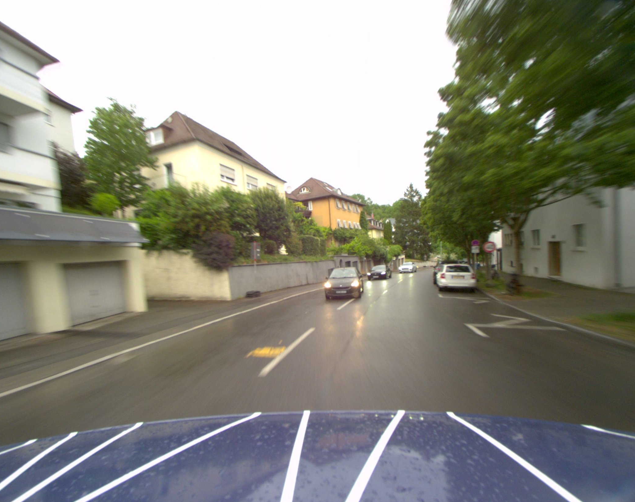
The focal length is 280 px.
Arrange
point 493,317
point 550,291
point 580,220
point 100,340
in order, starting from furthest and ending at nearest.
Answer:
point 580,220, point 550,291, point 493,317, point 100,340

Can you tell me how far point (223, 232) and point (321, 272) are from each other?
43.7ft

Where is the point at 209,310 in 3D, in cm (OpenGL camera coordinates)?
(-465, -255, -1160)

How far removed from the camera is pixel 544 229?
1900 cm

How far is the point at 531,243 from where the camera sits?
21490 mm

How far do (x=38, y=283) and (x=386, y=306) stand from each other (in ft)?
35.2

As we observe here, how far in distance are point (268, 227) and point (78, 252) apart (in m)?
10.9

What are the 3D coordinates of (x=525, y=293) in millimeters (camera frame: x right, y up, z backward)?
(8788, -1845, -12075)

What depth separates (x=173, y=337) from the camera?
739cm

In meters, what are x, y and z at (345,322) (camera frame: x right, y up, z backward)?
(0.77, -2.04, -7.85)

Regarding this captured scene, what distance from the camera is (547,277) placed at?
60.8 feet

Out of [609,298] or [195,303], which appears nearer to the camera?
[609,298]

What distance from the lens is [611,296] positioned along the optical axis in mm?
10912

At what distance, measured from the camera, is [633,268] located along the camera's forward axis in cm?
1179

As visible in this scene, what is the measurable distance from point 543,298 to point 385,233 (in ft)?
186

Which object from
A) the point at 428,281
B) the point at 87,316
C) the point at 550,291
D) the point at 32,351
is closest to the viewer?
the point at 32,351

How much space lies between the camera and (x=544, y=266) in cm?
1906

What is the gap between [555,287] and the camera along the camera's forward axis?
14.6 metres

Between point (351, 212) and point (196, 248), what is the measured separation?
39.1m

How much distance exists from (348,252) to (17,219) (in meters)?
33.9

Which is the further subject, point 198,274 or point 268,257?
point 268,257

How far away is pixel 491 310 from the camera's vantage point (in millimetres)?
9397

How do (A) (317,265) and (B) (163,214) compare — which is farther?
(A) (317,265)
